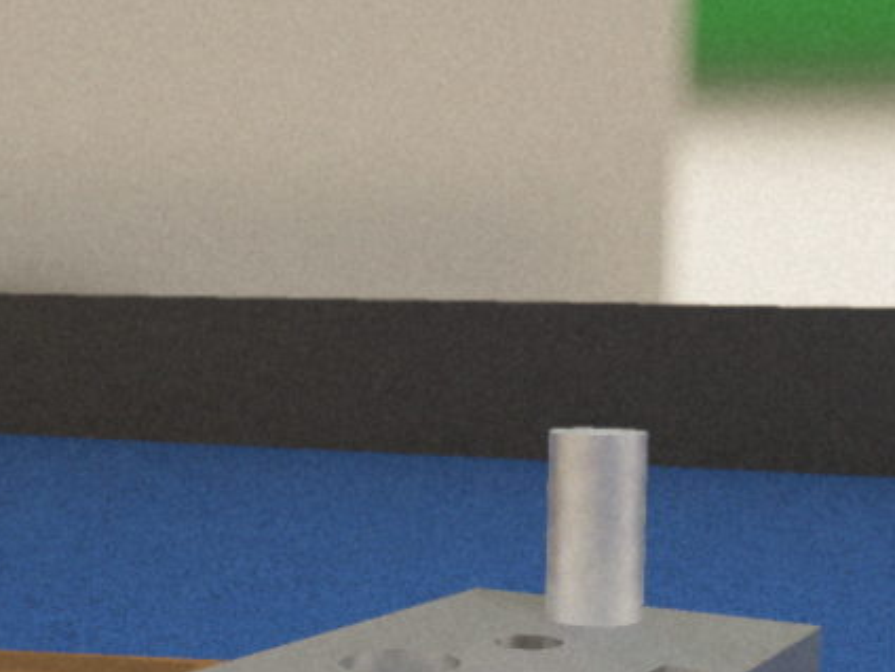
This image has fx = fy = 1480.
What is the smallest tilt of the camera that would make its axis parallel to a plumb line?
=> 90 deg
